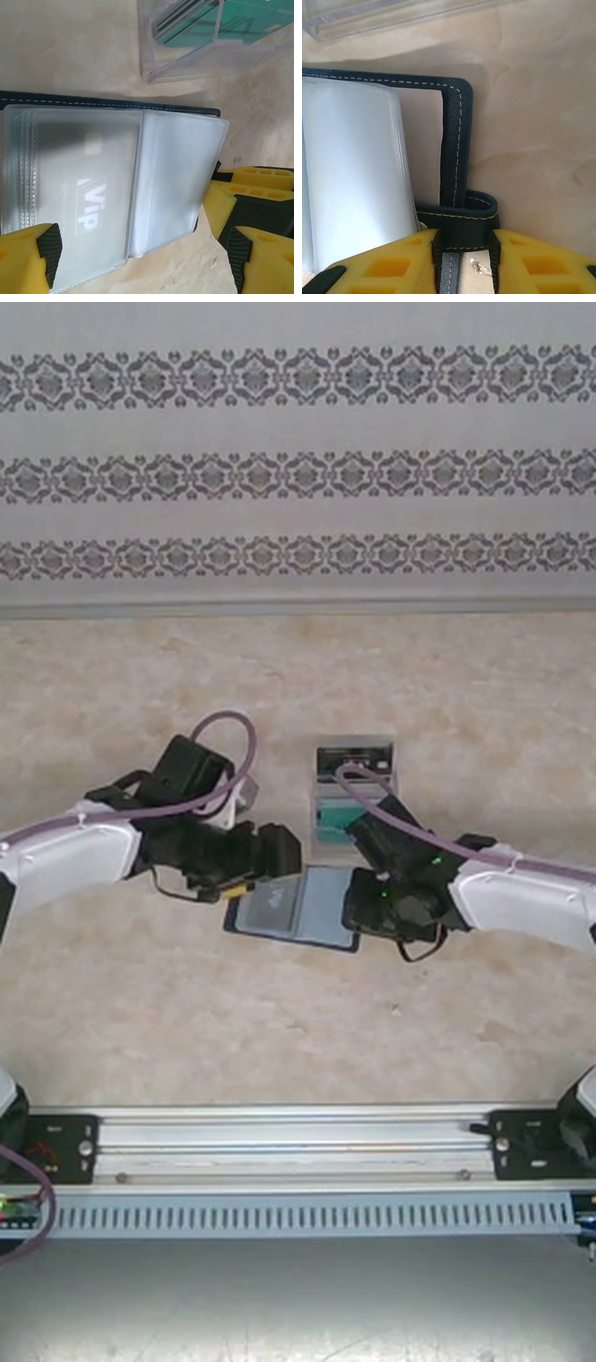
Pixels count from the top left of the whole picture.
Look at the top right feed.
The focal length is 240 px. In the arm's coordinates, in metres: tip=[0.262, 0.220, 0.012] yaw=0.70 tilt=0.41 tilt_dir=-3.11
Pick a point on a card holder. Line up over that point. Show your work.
Card holder: pixel (456, 122)
Going straight down, the gripper lands at: (467, 240)
Gap right in the image ≈ -0.005 m
Gap up in the image ≈ 0.044 m
Image right, in the arm's axes = (cos(yaw), sin(yaw)) = (cos(0.70), sin(0.70)) = (0.765, 0.644)
Image up, in the arm's axes = (-sin(yaw), cos(yaw)) = (-0.644, 0.765)
Move = gap right * image right + gap up * image up = -0.005 * (0.765, 0.644) + 0.044 * (-0.644, 0.765) = (-0.032, 0.030) m
Goal = tip + move = (0.262, 0.220) + (-0.032, 0.030) = (0.230, 0.250) m
Length of the move = sqrt((-0.032)^2 + 0.030^2) = 0.044 m
Lined up before moving (within 0.02 m)? 0.044 >= 0.02, so no
